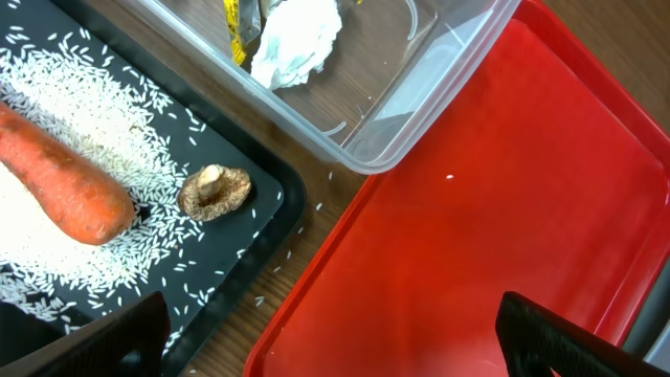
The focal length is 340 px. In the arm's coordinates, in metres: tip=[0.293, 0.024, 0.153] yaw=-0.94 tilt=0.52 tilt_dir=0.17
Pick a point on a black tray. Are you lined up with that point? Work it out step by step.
Black tray: at (270, 172)
Spot straight below the gripper: (281, 236)
Offset right in the picture ≈ -0.008 m
Offset up in the picture ≈ 0.047 m
Picture right, in the arm's axes = (cos(yaw), sin(yaw)) = (cos(-0.94), sin(-0.94)) = (0.590, -0.808)
Picture up, in the arm's axes = (-sin(yaw), cos(yaw)) = (0.808, 0.590)
Move = offset right × picture right + offset up × picture up = -0.008 × (0.590, -0.808) + 0.047 × (0.808, 0.590) = (0.033, 0.034) m
New position = tip + move = (0.293, 0.024) + (0.033, 0.034) = (0.326, 0.058) m
Length of the move = √(0.033² + 0.034²) = 0.047 m
Lined up (within 0.02 m)? 0.047 ≥ 0.02, so no
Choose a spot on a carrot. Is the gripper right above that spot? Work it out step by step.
Carrot: at (85, 200)
Spot straight below the gripper: (281, 236)
Offset right in the picture ≈ -0.112 m
Offset up in the picture ≈ 0.026 m
Picture right, in the arm's axes = (cos(yaw), sin(yaw)) = (cos(-0.94), sin(-0.94)) = (0.590, -0.808)
Picture up, in the arm's axes = (-sin(yaw), cos(yaw)) = (0.808, 0.590)
Move = offset right × picture right + offset up × picture up = -0.112 × (0.590, -0.808) + 0.026 × (0.808, 0.590) = (-0.045, 0.106) m
New position = tip + move = (0.293, 0.024) + (-0.045, 0.106) = (0.248, 0.130) m
Length of the move = √((-0.045)² + 0.106²) = 0.115 m
Lined up (within 0.02 m)? 0.115 ≥ 0.02, so no
